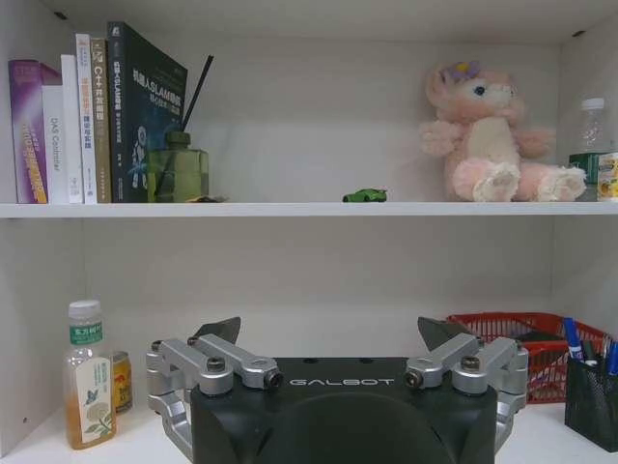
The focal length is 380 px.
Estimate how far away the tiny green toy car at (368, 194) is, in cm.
67.7
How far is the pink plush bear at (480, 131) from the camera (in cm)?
70.0
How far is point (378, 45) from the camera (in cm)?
75.0
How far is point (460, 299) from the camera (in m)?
0.806
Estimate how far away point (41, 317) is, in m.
0.606
